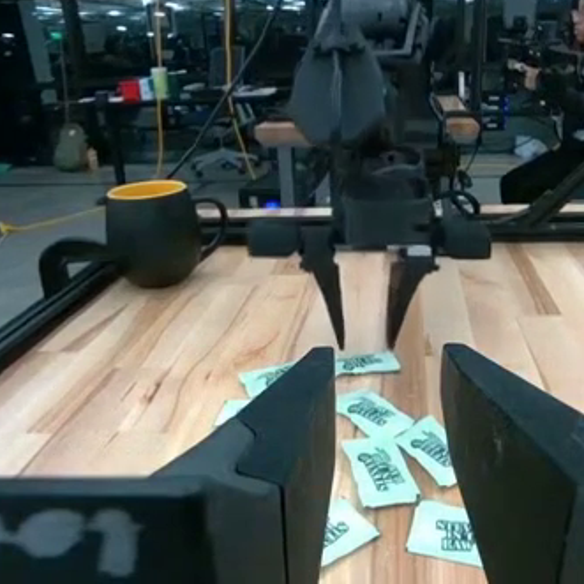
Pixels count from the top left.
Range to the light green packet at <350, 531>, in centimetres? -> 30.5 cm.
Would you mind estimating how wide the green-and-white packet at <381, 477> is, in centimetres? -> 3.3 cm.
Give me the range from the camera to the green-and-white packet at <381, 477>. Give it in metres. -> 0.343 m.
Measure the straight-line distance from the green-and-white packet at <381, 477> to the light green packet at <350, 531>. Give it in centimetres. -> 4.6 cm.
